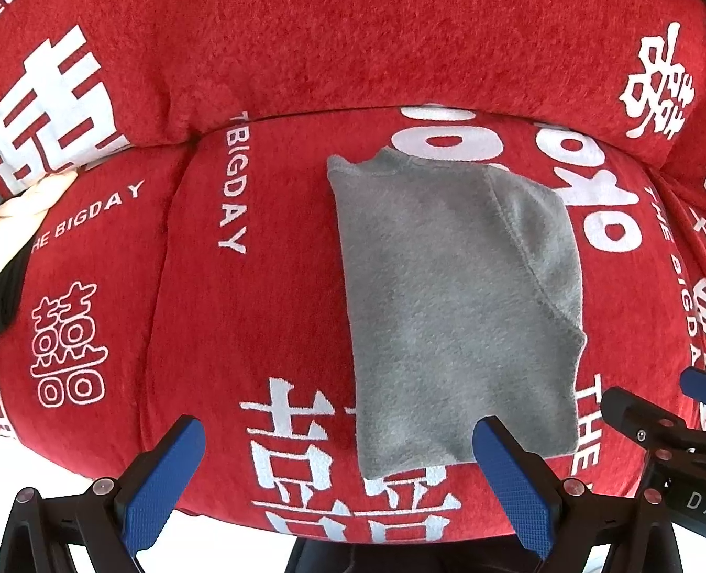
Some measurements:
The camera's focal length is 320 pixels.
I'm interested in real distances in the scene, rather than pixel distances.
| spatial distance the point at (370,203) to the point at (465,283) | 11 cm |
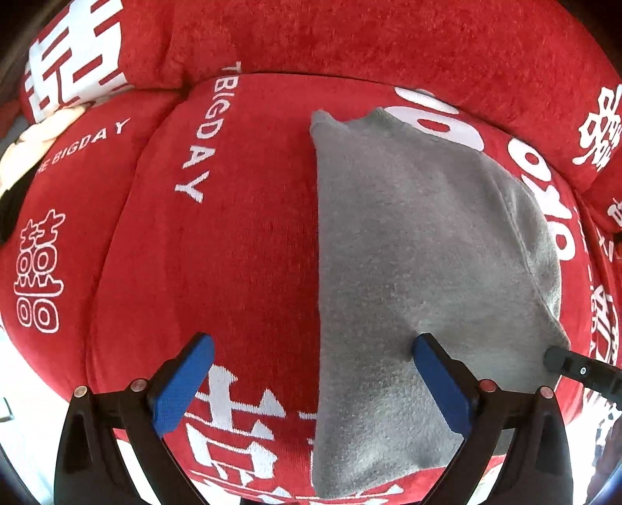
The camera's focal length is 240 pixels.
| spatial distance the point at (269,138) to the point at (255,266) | 13 cm |
